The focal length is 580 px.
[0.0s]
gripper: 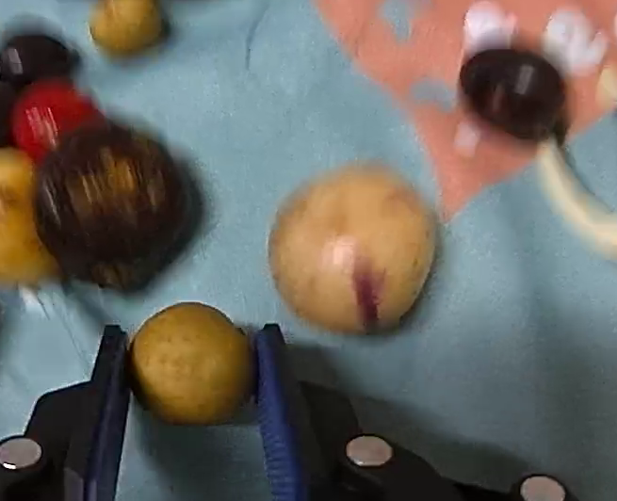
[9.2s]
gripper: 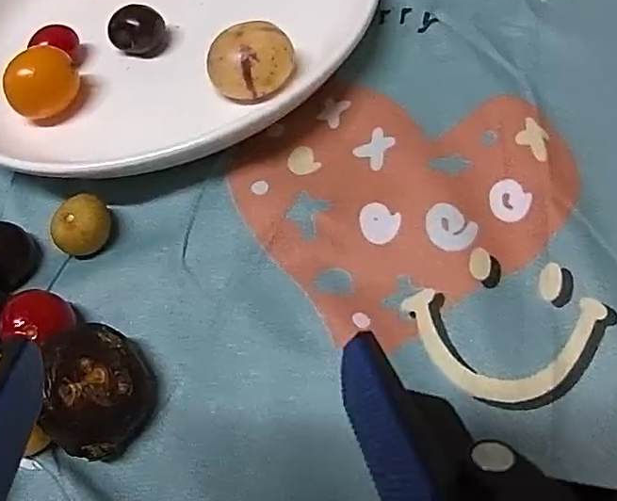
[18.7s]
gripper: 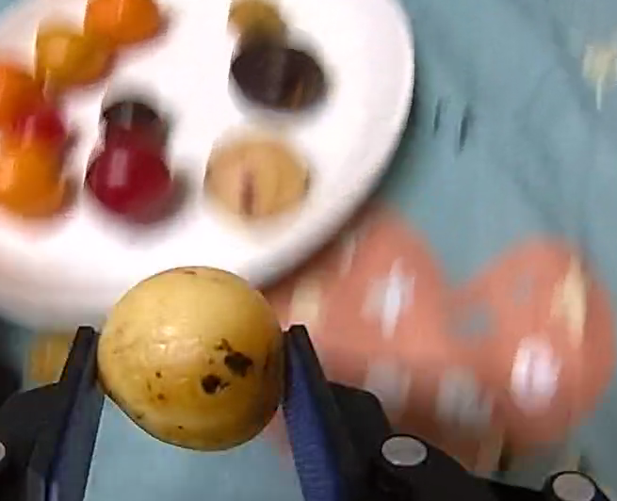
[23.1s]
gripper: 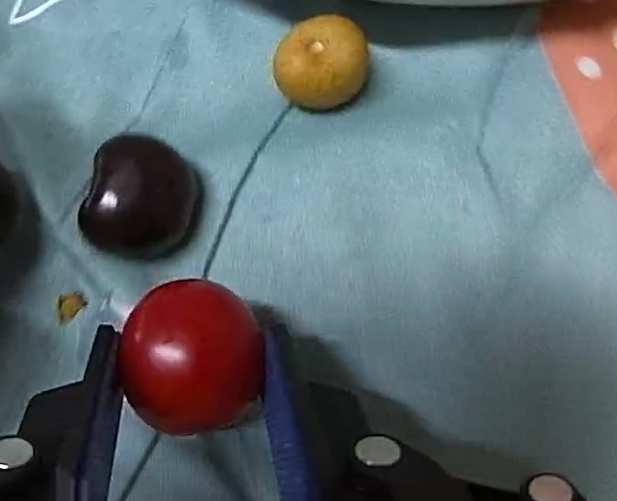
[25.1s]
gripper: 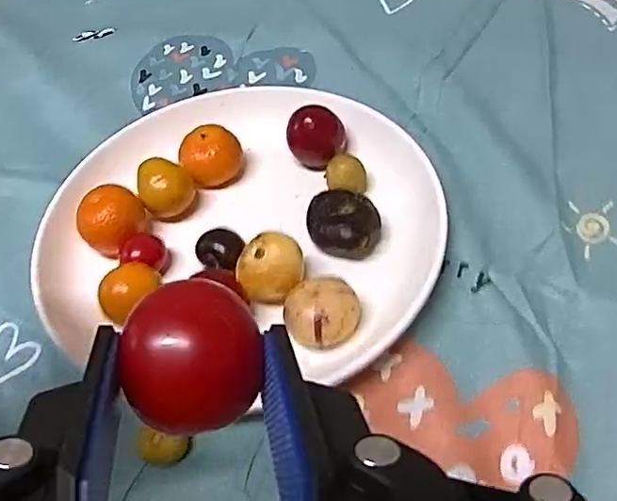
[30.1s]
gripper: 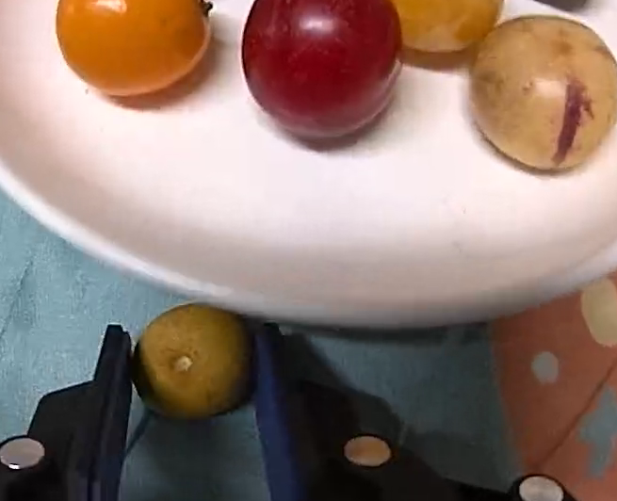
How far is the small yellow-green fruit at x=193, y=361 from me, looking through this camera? Approximately 11.4 cm.
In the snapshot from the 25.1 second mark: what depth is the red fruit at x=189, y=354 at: Approximately 10.8 cm.
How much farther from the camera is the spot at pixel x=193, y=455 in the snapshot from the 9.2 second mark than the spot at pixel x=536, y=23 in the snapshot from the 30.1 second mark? 6.7 cm.
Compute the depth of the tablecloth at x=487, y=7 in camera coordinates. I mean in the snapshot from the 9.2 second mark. Approximately 28.0 cm.
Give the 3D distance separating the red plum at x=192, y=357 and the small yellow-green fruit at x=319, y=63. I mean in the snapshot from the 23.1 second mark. Approximately 8.3 cm.
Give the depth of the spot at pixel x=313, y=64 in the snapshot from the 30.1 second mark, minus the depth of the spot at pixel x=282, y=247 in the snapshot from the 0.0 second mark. -2.2 cm.
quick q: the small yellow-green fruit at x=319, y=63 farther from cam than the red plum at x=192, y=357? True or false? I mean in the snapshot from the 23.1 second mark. True.
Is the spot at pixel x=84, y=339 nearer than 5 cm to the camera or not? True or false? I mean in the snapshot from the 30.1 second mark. False.
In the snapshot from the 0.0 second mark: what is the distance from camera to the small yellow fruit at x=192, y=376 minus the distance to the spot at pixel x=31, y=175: Approximately -3.7 cm.
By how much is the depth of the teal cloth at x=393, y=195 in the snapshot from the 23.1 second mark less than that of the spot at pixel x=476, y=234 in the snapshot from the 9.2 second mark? 7.0 cm.
